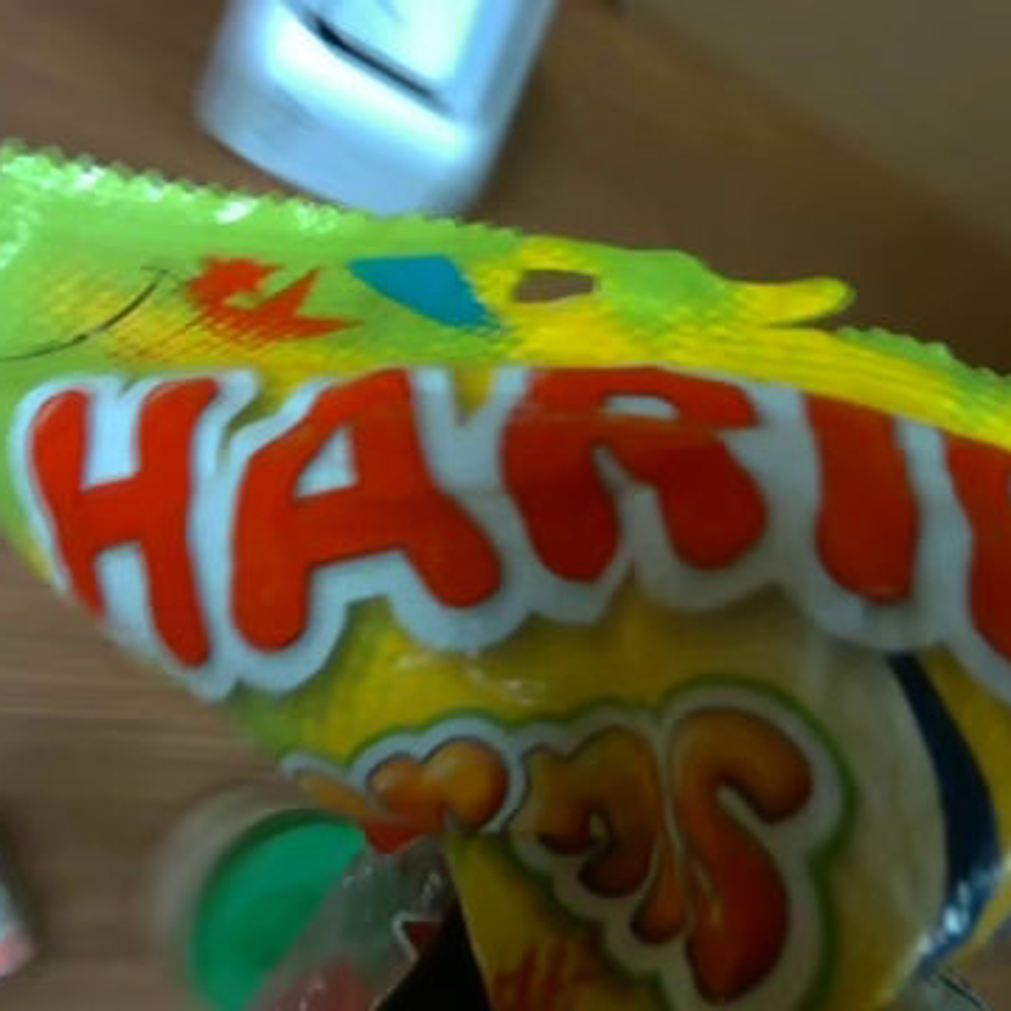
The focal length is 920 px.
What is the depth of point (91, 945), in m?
0.305
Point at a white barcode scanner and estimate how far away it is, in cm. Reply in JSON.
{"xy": [363, 88], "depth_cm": 33.5}
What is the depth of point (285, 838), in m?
0.263
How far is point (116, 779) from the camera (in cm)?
31.5
